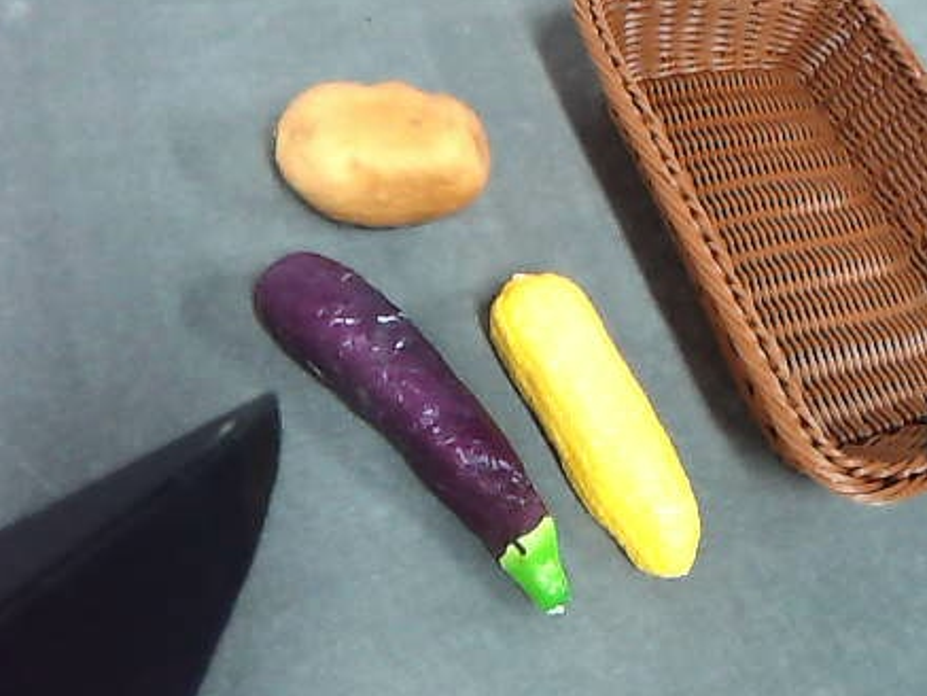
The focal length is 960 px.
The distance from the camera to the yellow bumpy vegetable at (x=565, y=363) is 0.382 meters.
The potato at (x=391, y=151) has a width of 0.061 meters.
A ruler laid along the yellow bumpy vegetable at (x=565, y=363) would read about 0.134 meters.
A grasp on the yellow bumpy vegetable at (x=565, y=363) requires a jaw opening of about 0.040 meters.
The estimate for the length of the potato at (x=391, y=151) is 0.090 meters.
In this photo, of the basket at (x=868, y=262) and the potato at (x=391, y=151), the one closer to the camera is the potato.
